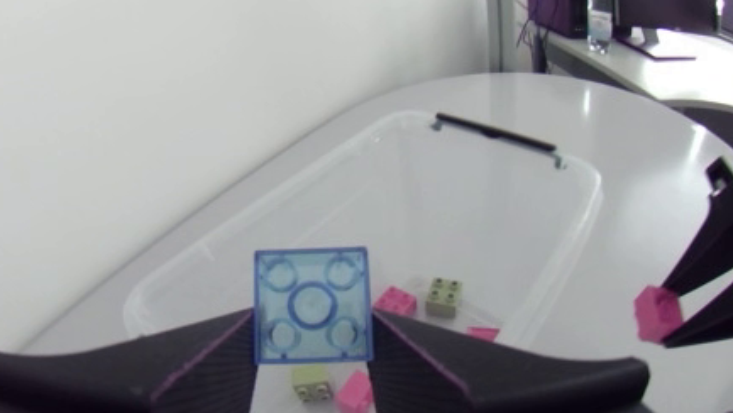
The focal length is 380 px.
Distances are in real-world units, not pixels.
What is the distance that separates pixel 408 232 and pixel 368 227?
0.218 feet

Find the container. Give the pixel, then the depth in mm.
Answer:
[583, 217], 200 mm

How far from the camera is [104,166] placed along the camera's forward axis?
426 millimetres

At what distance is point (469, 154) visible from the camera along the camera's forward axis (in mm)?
305

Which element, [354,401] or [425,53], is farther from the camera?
[425,53]

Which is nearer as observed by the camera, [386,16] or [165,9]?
[165,9]

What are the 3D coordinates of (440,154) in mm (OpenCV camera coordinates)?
(65, -44, 325)

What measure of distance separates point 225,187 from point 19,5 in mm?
439

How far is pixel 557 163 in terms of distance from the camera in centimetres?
25.4

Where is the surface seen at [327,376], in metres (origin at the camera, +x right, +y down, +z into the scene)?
(-0.029, 0.140, 0.294)

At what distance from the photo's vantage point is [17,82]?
294mm

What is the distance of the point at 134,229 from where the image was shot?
0.491 m

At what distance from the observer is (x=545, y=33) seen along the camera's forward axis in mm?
1157

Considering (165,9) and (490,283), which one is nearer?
(490,283)

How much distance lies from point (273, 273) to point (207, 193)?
0.534 metres

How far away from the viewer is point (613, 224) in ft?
1.414

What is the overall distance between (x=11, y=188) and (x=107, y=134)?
15.4 centimetres

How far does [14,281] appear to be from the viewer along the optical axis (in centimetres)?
34.2
